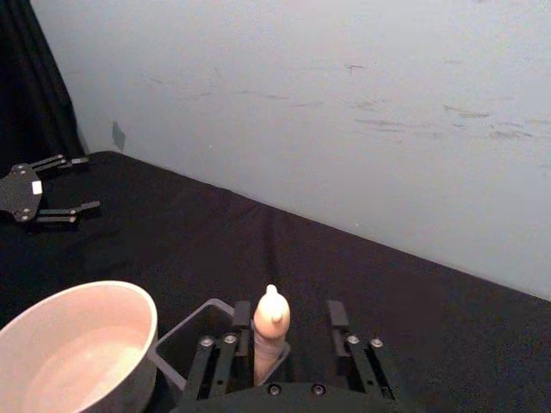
Input: Quick check: how far is the stirring spoon @ [269, 328] from the spot at pixel [269, 246]? Give it in centimeters. Number only.
Output: 30.4
Input: I'd like the distance from the camera to the stirring spoon @ [269, 328]. Give it in centimeters. Number only.
Output: 15.3
Input: what is distance of the spot at pixel [260, 13] to the camera
Give it in centimeters. Number only.
Output: 41.8
